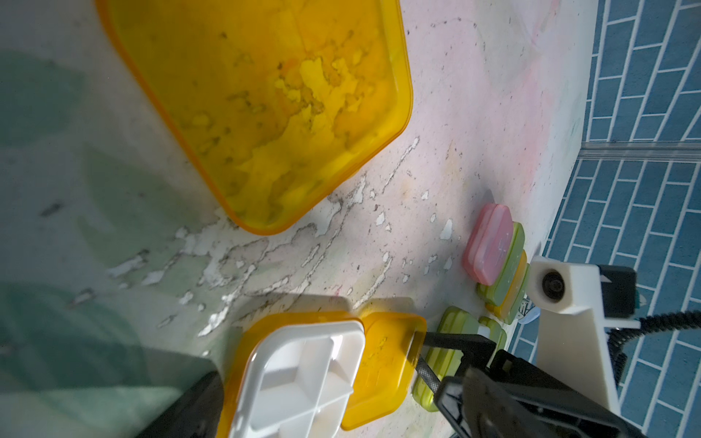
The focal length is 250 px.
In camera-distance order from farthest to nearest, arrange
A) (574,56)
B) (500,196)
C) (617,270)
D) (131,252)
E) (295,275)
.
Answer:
(574,56) → (500,196) → (617,270) → (295,275) → (131,252)

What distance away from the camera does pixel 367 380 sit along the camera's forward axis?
0.544 feet

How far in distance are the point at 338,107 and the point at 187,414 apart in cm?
11.3

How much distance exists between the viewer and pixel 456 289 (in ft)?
0.850

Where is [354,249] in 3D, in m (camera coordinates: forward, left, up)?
(0.133, -0.006, -0.008)

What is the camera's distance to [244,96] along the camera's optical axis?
7.7cm

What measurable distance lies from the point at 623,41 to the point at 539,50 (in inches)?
15.96

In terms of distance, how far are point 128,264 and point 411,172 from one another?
140mm

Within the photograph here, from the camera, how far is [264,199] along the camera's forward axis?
8.9 cm

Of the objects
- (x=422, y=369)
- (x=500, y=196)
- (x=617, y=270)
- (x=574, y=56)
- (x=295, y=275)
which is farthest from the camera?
(x=574, y=56)

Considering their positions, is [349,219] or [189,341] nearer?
[189,341]

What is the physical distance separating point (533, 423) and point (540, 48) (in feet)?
1.110

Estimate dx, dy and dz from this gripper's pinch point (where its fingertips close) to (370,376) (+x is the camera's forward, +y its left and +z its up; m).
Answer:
(0.072, -0.019, -0.040)

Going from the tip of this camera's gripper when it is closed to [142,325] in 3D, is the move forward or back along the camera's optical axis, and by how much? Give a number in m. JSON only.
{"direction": "back", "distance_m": 0.021}

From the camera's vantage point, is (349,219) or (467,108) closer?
(349,219)

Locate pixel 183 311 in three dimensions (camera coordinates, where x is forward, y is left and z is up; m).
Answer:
(0.081, 0.052, -0.024)

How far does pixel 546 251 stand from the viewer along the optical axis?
2.314ft

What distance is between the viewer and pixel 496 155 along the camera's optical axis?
24.7cm

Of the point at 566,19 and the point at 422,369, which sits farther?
the point at 566,19

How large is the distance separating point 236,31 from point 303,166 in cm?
4.2

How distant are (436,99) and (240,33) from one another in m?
0.121

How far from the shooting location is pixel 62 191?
57 mm

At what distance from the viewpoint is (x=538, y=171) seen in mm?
394

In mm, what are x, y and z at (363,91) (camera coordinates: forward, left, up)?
(110, -10, 60)

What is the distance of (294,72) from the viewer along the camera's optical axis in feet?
0.283

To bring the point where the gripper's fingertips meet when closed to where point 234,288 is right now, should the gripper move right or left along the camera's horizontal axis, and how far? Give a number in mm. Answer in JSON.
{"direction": "left", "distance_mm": 40}

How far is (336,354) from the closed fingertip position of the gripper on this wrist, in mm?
39
